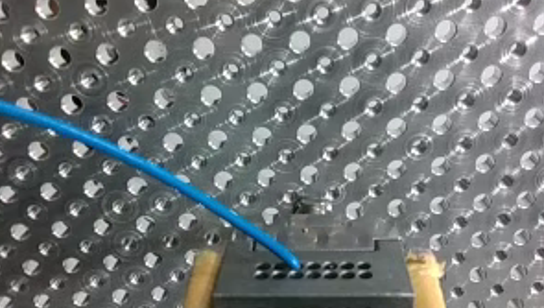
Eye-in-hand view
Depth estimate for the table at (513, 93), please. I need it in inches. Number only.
9.2
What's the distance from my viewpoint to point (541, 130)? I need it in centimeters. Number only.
23.8
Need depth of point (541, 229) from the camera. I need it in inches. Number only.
10.0
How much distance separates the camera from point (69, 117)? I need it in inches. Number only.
9.7
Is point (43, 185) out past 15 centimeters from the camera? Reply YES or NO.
YES
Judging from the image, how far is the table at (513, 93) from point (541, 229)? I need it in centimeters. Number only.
6.9
